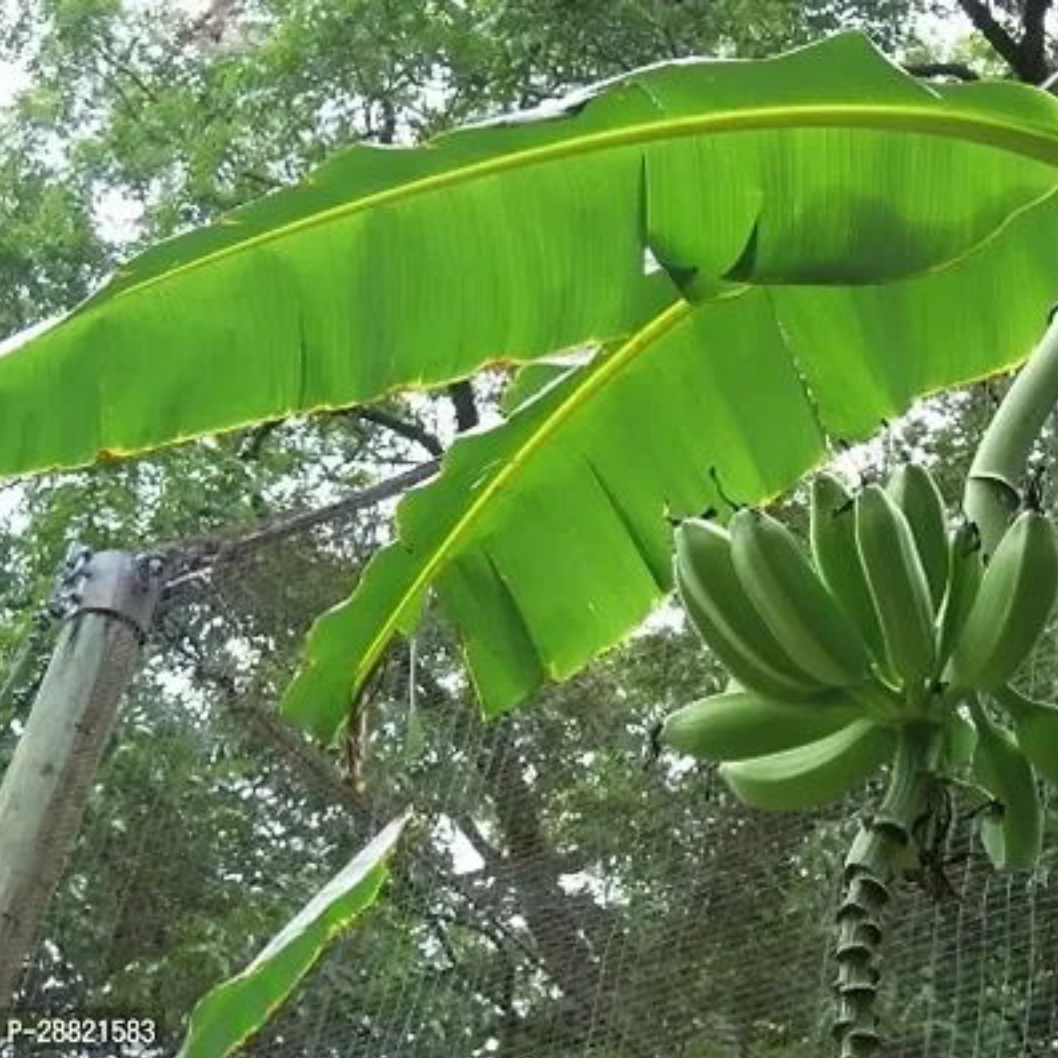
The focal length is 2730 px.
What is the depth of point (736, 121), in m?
2.42
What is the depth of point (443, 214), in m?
2.53
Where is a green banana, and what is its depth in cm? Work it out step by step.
Position in the image: (752, 726)
Endpoints: (662, 734), (862, 715)
Size in the image = √((862 − 662)² + (734 − 715)²) = 201 px
Actual size ≈ 13.3 cm
Distance from the camera = focal length × actual size / size in the image = 2730 × 13.3 / 201 = 180.6 cm
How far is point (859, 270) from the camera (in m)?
2.32
